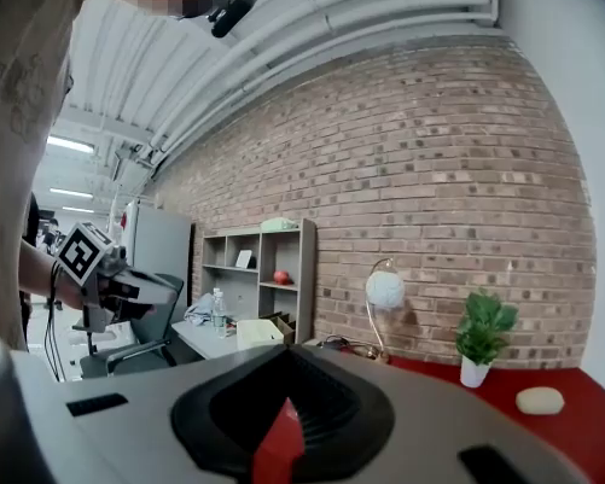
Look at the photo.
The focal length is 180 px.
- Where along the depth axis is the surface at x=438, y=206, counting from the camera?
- 67.5 cm
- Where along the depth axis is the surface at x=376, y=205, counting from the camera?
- 81.5 cm
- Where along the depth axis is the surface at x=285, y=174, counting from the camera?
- 111.0 cm
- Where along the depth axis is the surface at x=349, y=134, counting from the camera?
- 91.8 cm
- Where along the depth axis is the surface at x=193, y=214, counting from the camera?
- 169.7 cm
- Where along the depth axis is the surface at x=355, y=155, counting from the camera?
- 89.0 cm
